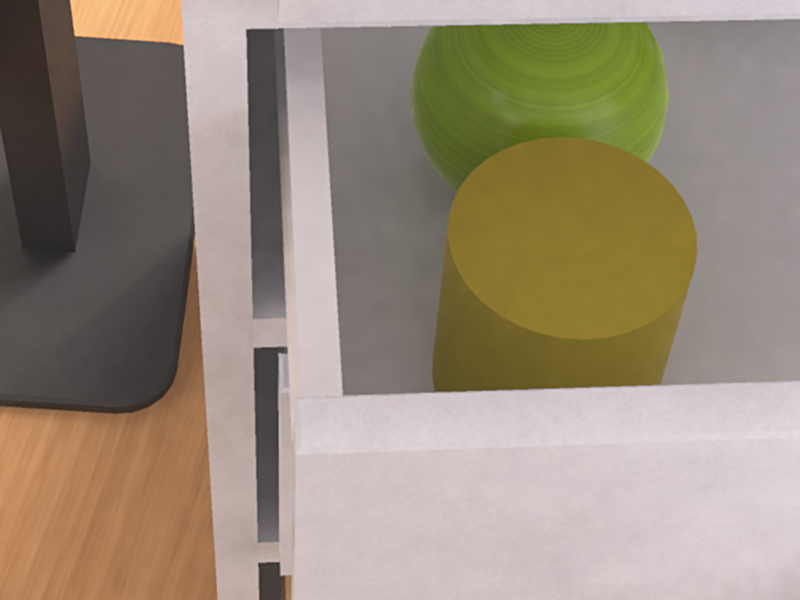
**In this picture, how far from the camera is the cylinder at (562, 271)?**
43.4cm

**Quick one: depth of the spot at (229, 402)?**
52.6cm

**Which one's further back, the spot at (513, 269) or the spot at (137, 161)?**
the spot at (137, 161)

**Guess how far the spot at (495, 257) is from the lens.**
43.5cm

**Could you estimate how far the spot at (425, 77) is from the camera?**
48.4cm

